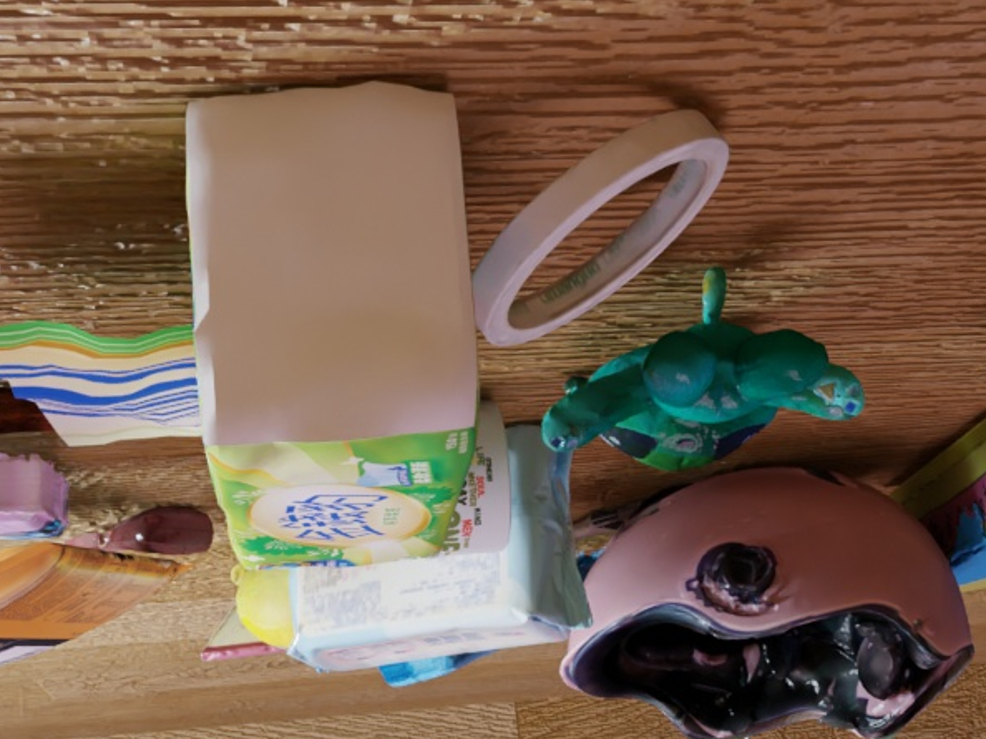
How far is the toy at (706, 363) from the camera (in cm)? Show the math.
Opposite edges: (541, 427), (863, 393)
True size ≈ 13.5 cm
Size in the image = √((863 − 541)² + (427 − 393)²) = 324 px
Focal length ≈ 1520 px
Depth = focal length × true size / size in the image = 1520 × 13.5 / 324 = 63.3 cm
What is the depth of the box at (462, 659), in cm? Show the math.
Opposite edges: (383, 682), (598, 558)
True size ≈ 18.7 cm
Size in the image = √((598 − 383)² + (682 − 558)²) = 248 px
Depth = focal length × true size / size in the image = 1520 × 18.7 / 248 = 114.6 cm
